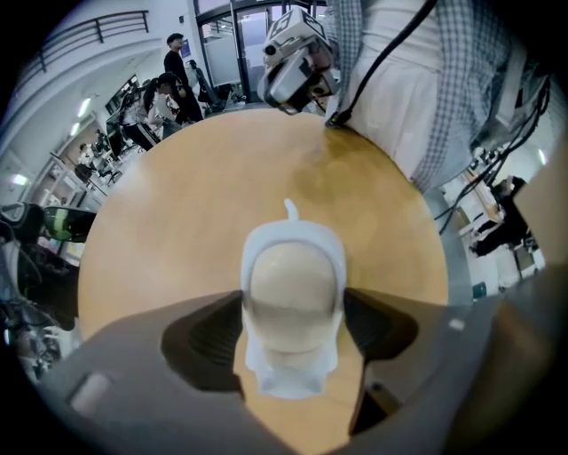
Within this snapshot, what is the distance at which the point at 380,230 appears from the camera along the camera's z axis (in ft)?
0.517

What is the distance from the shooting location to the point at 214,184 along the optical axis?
189 mm

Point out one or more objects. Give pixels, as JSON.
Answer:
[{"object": "white soap dish", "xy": [307, 232]}]

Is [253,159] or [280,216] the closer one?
[280,216]

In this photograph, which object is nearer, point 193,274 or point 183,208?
point 193,274

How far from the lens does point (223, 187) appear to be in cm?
18.7

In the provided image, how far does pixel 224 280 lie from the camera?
12.6 cm

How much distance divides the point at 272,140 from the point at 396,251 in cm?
29.4

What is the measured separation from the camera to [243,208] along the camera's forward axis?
16.8cm

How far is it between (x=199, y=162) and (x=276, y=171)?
0.163 meters

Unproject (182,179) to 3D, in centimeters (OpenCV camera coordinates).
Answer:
(-18.9, -8.4, 19.9)

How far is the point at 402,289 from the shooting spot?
12.2 centimetres

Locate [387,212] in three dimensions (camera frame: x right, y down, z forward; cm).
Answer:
(14.8, -2.0, 17.0)

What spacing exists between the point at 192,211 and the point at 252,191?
0.091m

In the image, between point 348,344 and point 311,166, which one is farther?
point 311,166

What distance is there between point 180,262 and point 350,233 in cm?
20.9

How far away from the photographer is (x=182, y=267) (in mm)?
129

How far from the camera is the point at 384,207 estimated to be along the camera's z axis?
0.572 ft
